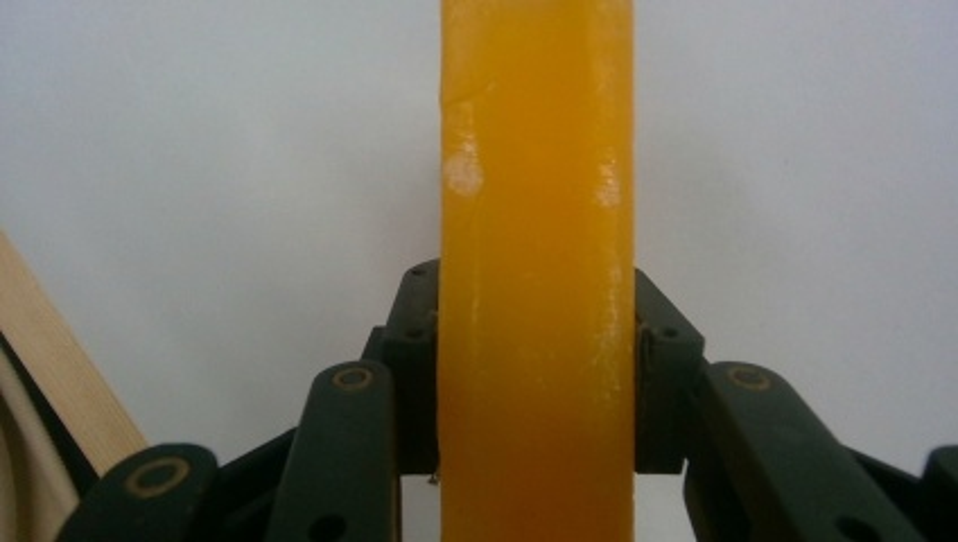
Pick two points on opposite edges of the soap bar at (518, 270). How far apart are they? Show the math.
True size ≈ 2.8 cm
Edge pixels: (441, 270), (631, 270)
Size in pixels = 631 − 441 = 190 px
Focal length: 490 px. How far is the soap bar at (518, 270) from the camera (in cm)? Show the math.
Depth = focal length × true size / size in pixels = 490 × 2.8 / 190 = 7.2 cm
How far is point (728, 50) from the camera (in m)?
0.173
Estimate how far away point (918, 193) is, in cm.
17.0
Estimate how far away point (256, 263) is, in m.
0.167
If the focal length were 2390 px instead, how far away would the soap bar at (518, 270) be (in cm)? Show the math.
Depth = focal length × true size / size in pixels = 2390 × 2.8 / 190 = 35.2 cm
